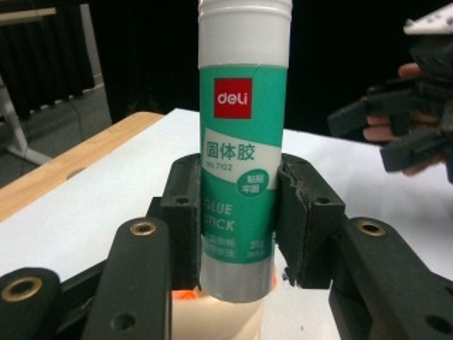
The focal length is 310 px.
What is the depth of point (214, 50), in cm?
8.2
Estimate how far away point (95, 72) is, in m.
2.619
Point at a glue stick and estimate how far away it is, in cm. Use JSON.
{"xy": [244, 24], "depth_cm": 7.8}
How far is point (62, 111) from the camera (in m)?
2.271
